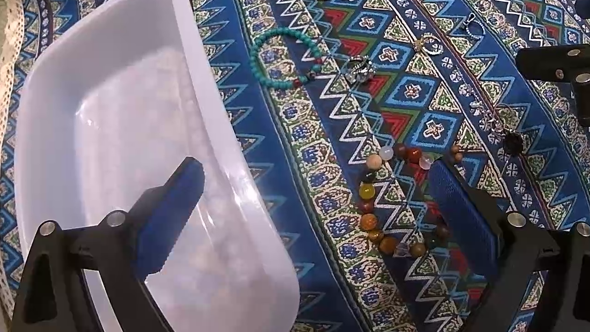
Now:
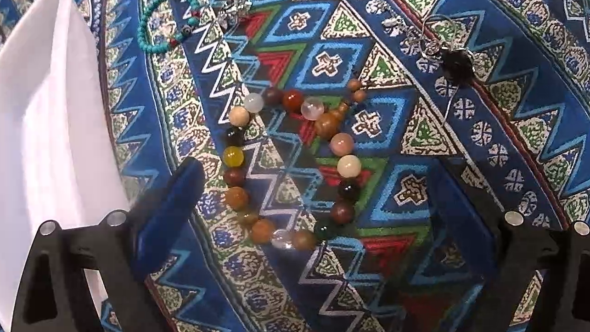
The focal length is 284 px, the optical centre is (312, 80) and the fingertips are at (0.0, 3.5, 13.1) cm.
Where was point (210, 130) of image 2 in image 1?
[342, 168]
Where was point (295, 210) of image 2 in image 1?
[411, 229]
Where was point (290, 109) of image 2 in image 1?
[409, 160]
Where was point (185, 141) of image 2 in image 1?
[317, 174]
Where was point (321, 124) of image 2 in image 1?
[429, 172]
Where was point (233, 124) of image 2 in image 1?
[370, 167]
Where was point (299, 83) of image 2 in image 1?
[414, 141]
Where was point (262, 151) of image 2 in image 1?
[389, 189]
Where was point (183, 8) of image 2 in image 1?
[300, 49]
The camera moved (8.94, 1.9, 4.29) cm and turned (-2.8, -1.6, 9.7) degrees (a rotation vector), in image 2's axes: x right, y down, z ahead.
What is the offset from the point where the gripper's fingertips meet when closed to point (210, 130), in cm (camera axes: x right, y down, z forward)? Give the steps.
Same point in image 1: (342, 168)
Lens distortion: small
Without the rotation = (342, 168) rotated by (2.8, 1.6, -9.7) degrees = (363, 147)
Disparity in x = 363 - 210 = 153 px
Pixels from centre = 363 - 312 = 51 px
Depth = (focal length * move right - pixels from centre * move ahead) / disparity = (284 * 8.94 - 51 * 4.29) / 153 = (2538.96 - 218.79) / 153 = 2320.17 / 153 = 15.2 cm
Right of the camera ~ -5.8 cm
Down from the camera ~ 2.8 cm
Offset = (right, down, depth) - fingertips = (-5.8, 2.8, 15.2) - (0.0, 3.5, 13.1) = (-5.8, -0.7, 2.1) cm
Is that point where the fingertips would close? no
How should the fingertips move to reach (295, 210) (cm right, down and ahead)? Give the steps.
Same point in image 1: (411, 229)
Lens distortion: too large to triangulate
Depth by eye ~ 11.6 cm
Right of the camera ~ -0.7 cm
Down from the camera ~ 5.7 cm
Offset = (right, down, depth) - fingertips = (-0.7, 5.7, 11.6) - (0.0, 3.5, 13.1) = (-0.7, 2.2, -1.5) cm
Is that point where the fingertips would close? maybe
